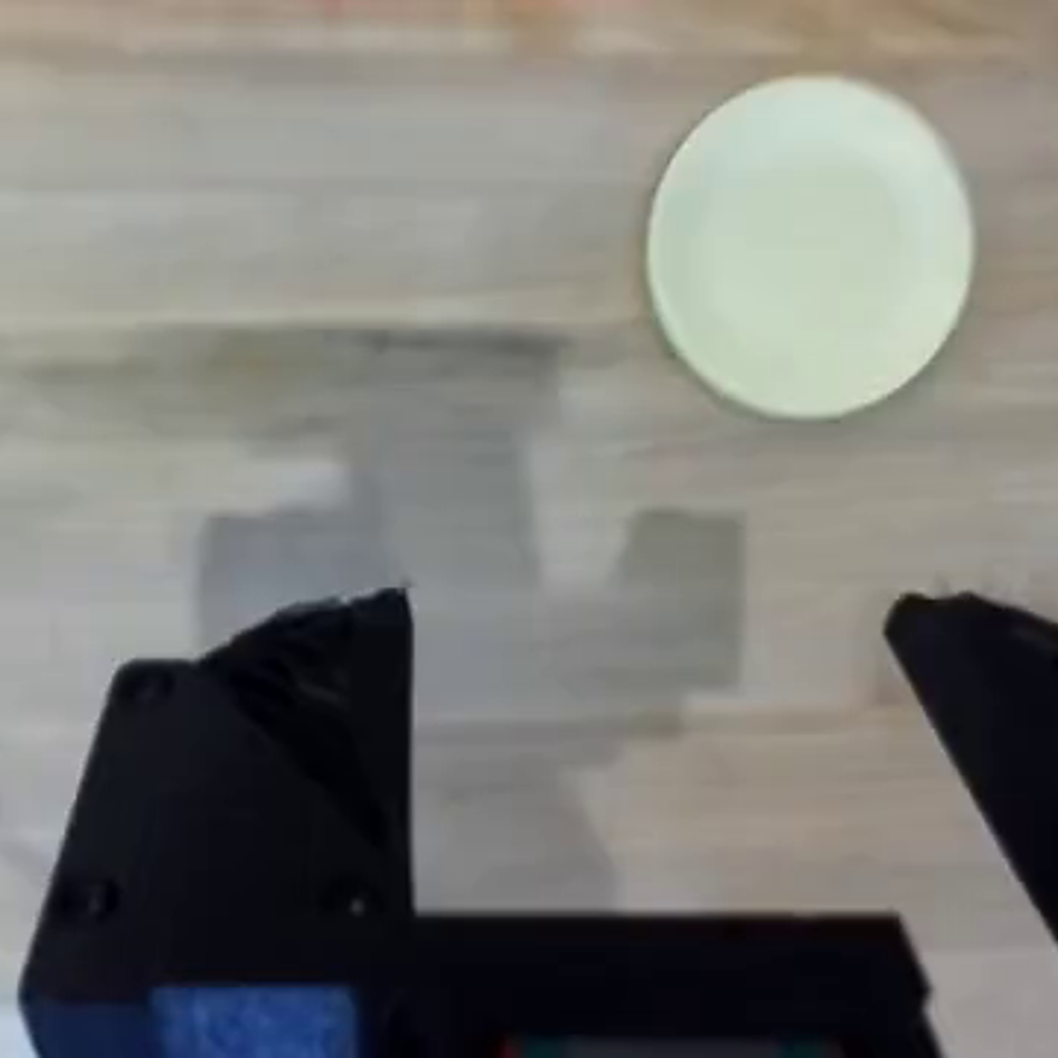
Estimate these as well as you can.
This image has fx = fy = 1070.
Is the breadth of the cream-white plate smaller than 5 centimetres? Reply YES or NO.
NO

